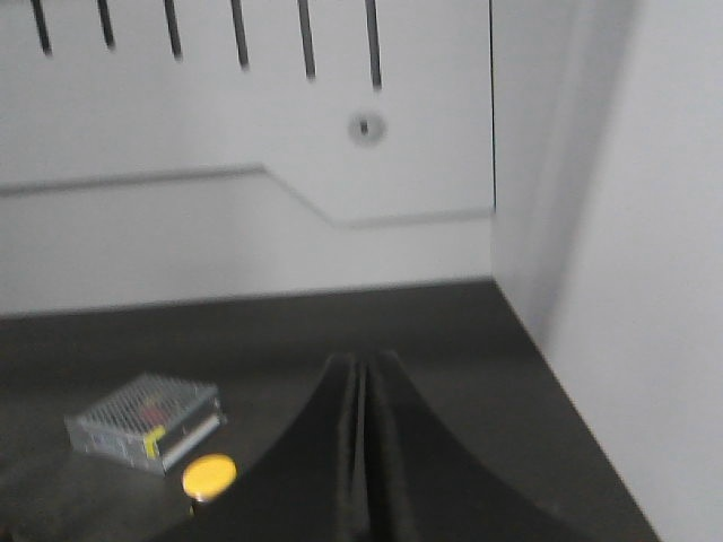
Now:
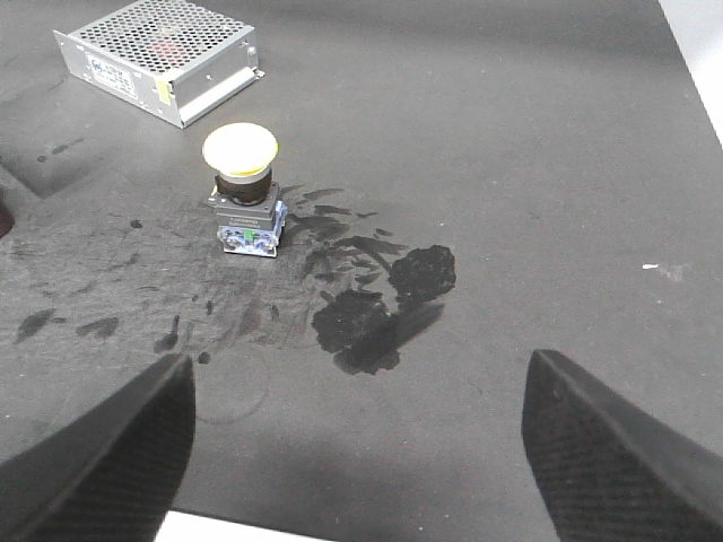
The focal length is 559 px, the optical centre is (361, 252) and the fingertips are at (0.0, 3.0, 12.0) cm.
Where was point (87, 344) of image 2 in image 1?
out of view
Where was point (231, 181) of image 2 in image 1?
[202, 504]
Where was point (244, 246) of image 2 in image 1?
out of view
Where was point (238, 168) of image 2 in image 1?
[208, 492]
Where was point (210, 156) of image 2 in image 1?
[189, 488]
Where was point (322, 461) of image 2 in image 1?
out of view
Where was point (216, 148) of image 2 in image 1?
[193, 480]
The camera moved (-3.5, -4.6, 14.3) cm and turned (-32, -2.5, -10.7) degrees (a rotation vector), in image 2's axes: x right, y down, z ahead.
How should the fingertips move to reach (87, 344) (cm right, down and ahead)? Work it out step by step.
Match in image 1: out of view, so can't triangulate
Depth by eye ≈ 30.0 cm
Right of the camera ≈ -14.5 cm
Down from the camera ≈ 4.9 cm
Offset = (right, down, depth) - fingertips = (-14.5, 4.9, 30.0) - (0.0, 3.0, 12.0) = (-14.5, 1.9, 18.0) cm
Would the fingertips close on that exact spot? no
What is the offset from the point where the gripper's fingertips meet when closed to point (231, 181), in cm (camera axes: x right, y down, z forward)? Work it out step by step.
Match in image 1: (202, 504)
Lens distortion: small, but the point shifts too little to triangulate reliably
Depth by eye ≈ 30.0 cm
Right of the camera = (x - centre x) × depth / focal length = (231 - 361) × 30.0 / 559 = -7.0 cm
Down from the camera = (y - centre y) × depth / focal length = (181 - 252) × 30.0 / 559 = -3.8 cm
Offset = (right, down, depth) - fingertips = (-7.0, -3.8, 30.0) - (0.0, 3.0, 12.0) = (-7.0, -6.8, 18.0) cm
Would the fingertips close on that exact spot? no
